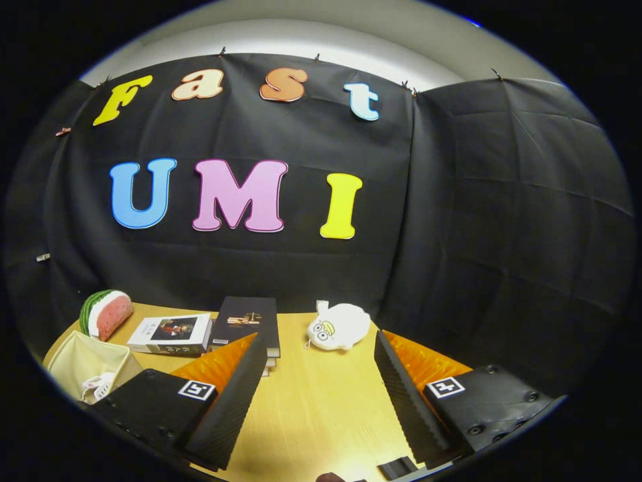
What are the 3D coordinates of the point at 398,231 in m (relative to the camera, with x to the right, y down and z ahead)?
(0.387, -0.054, 1.054)

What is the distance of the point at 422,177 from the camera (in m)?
0.960

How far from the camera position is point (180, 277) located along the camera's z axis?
0.777 metres

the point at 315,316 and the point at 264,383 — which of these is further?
the point at 315,316

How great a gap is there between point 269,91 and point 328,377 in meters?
1.188

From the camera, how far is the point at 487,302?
2.011 ft

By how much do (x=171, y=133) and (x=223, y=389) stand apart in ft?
3.304

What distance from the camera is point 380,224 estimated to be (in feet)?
3.324

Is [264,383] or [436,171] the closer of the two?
[264,383]

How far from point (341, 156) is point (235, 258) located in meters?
0.666

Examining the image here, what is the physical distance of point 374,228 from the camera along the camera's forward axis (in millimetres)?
1006

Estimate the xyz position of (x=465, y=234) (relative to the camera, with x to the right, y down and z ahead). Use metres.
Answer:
(0.593, -0.036, 0.766)

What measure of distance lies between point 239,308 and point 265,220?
1.387ft

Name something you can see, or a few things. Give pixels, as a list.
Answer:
- white shoe (97, 386)

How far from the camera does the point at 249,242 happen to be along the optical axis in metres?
0.843

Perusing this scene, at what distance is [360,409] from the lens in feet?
1.055

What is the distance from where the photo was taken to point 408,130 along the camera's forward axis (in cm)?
96.7

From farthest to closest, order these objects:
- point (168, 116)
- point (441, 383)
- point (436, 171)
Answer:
1. point (436, 171)
2. point (168, 116)
3. point (441, 383)
